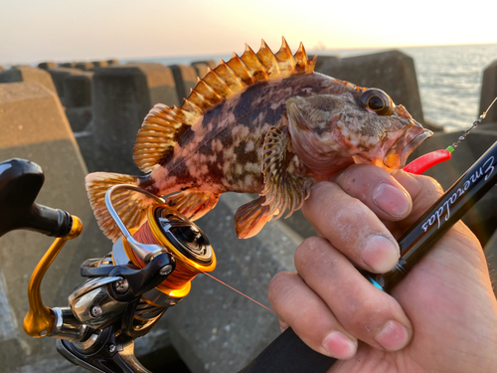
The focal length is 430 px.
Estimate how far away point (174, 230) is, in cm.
18.9
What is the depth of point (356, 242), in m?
0.173
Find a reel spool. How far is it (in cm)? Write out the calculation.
Position in the image: (172, 243)
Edge pixels: (159, 315), (171, 208)
Size in the image = √((171 − 159)² + (315 − 208)²) = 108 px
Actual size ≈ 4.8 cm
Distance from the camera = focal length × actual size / size in the image = 430 × 4.8 / 108 = 19.1 cm
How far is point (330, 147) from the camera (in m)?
0.187
